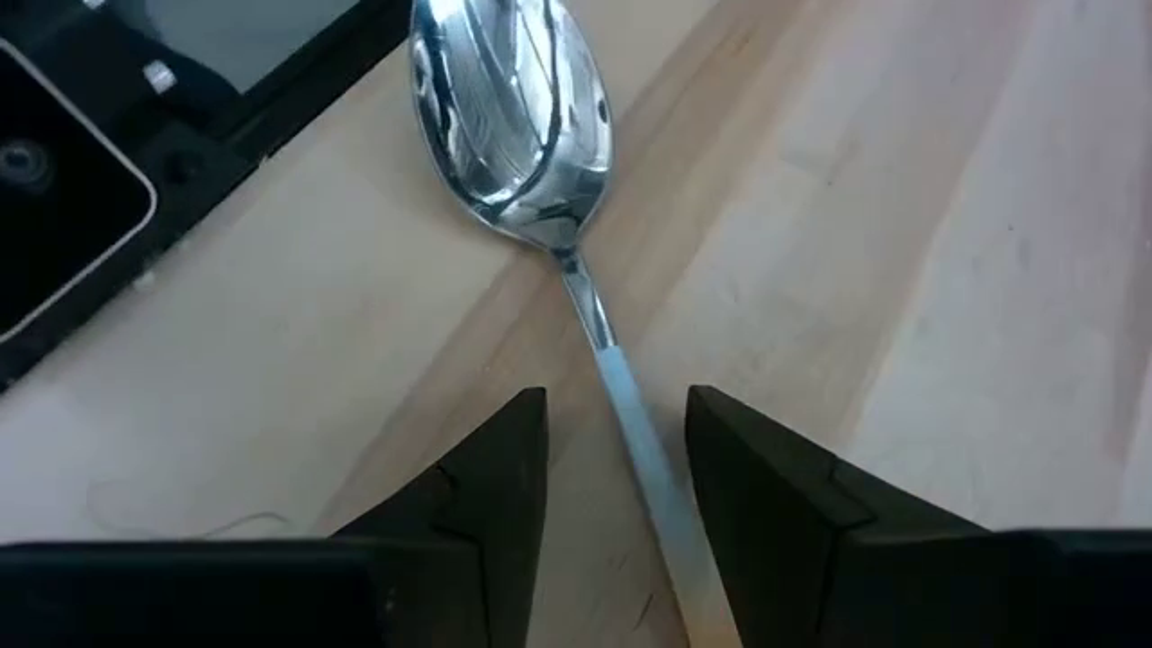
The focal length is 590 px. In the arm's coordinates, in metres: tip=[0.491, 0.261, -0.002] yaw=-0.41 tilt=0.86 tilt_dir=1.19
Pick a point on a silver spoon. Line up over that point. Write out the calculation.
Silver spoon: at (513, 116)
Where the gripper would land: (629, 421)
Gap right in the image: about -0.022 m
Gap up in the image: about 0.057 m
Image right, in the arm's axes = (cos(yaw), sin(yaw)) = (cos(-0.41), sin(-0.41)) = (0.917, -0.399)
Image up, in the arm's axes = (-sin(yaw), cos(yaw)) = (0.399, 0.917)
Move = gap right * image right + gap up * image up = -0.022 * (0.917, -0.399) + 0.057 * (0.399, 0.917) = (0.003, 0.061) m
Goal = tip + move = (0.491, 0.261) + (0.003, 0.061) = (0.494, 0.322) m
Distance to move = sqrt(0.003^2 + 0.061^2) = 0.061 m
Lined up to begin with (within 0.02 m)? 0.061 >= 0.02, so no
